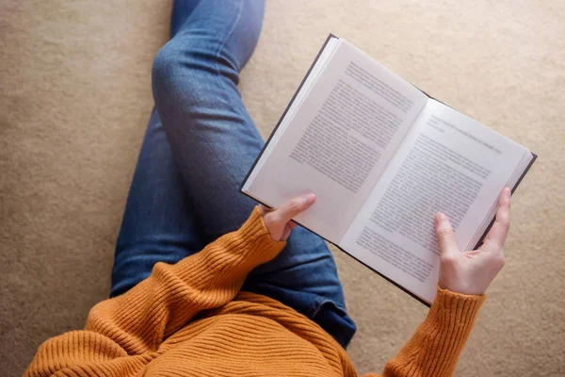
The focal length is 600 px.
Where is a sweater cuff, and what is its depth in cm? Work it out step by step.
Position in the image: (458, 304)
Opposite edges: (434, 301), (479, 308)
Apparent span = √((479 − 434)² + (308 − 301)²) = 46 px
Actual span ≈ 5.6 cm
Distance = focal length × actual span / apparent span = 600 × 5.6 / 46 = 73.0 cm
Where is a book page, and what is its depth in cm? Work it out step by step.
Position in the image: (427, 189)
Opposite edges: (377, 269), (482, 125)
Apparent span = √((482 − 377)² + (269 − 125)²) = 178 px
Actual span ≈ 23.0 cm
Distance = focal length × actual span / apparent span = 600 × 23.0 / 178 = 77.5 cm
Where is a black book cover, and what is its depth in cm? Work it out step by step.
Position in the image: (327, 240)
Opposite edges: (279, 122), (476, 246)
Apparent span = √((476 − 279)² + (246 − 122)²) = 233 px
Actual span ≈ 29.2 cm
Distance = focal length × actual span / apparent span = 600 × 29.2 / 233 = 75.2 cm
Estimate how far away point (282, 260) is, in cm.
85.6
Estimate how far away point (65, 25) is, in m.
1.131
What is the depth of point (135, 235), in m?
0.879
